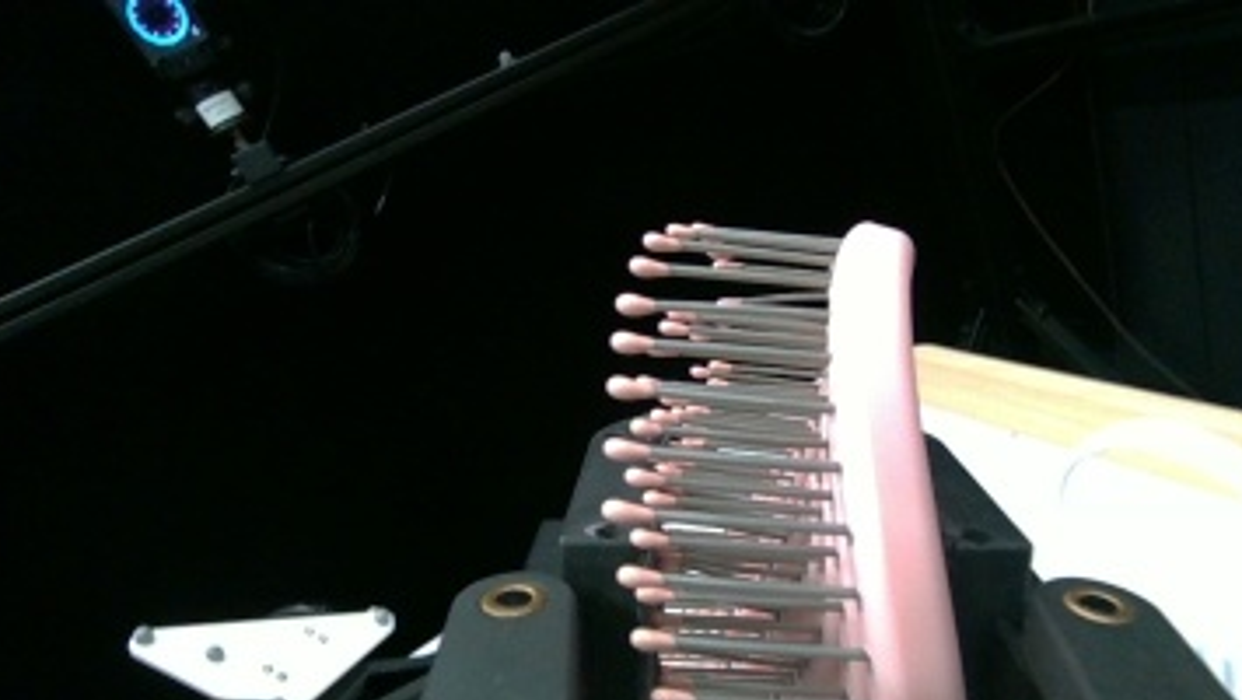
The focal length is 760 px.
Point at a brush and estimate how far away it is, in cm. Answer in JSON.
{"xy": [764, 411], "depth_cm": 8.5}
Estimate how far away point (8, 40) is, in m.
0.742
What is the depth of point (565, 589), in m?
0.073
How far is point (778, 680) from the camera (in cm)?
7.5
